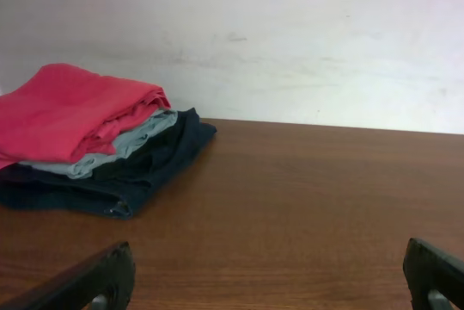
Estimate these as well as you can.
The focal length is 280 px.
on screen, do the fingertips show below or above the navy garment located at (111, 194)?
In the photo, the fingertips are below the navy garment located at (111, 194).
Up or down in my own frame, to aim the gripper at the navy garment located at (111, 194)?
You'd move down.
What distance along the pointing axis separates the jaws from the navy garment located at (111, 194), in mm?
Roughly 204 mm ahead of the tips.
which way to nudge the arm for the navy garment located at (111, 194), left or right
Pretty sure it's left.
